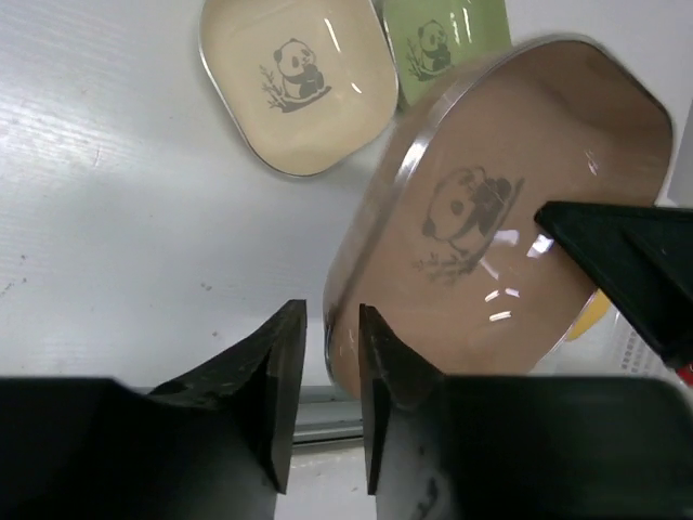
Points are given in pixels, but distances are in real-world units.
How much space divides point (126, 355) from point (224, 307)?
0.079 metres

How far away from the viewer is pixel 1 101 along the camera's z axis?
0.252m

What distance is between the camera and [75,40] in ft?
0.868

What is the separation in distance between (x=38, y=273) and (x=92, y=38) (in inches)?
6.12

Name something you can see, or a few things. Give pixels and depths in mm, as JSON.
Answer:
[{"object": "brown plate", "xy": [498, 217], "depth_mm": 207}]

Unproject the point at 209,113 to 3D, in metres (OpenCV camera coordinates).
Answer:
(-0.101, -0.111, 0.312)

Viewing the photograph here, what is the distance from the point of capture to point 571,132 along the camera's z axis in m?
0.192

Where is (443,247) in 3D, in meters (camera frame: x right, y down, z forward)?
(0.046, -0.008, 0.201)

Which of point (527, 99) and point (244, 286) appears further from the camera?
point (244, 286)

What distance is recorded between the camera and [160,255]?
31.1 cm

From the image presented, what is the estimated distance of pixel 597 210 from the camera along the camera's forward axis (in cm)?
19.4

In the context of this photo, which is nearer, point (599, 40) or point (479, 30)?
point (479, 30)

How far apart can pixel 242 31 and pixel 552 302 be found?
0.283 metres

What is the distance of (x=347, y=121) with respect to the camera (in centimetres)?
37.0

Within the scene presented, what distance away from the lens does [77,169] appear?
276 mm

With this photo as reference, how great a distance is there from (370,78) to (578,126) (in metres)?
0.218

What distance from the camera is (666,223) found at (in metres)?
0.182

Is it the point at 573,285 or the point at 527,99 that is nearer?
the point at 527,99
